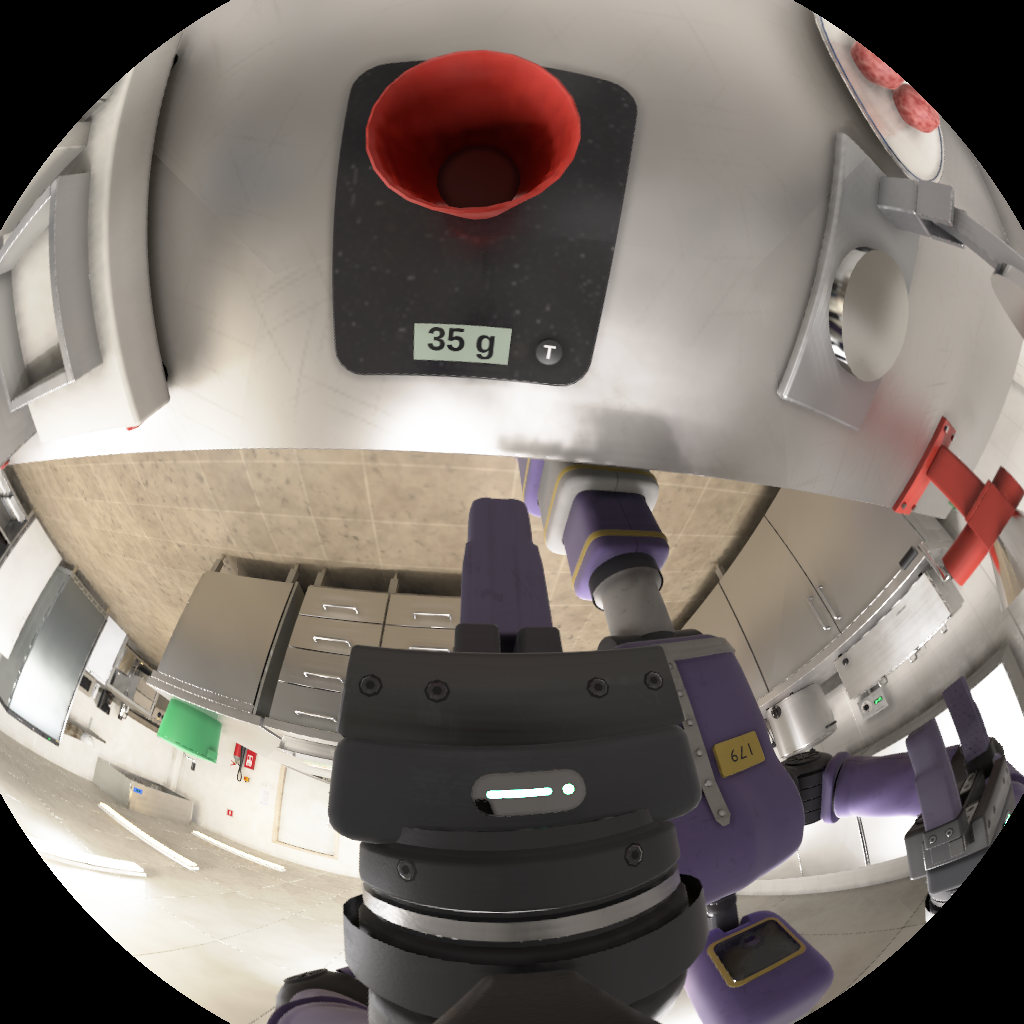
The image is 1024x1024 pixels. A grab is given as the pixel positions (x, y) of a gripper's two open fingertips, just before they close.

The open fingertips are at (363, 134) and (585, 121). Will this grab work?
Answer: Yes

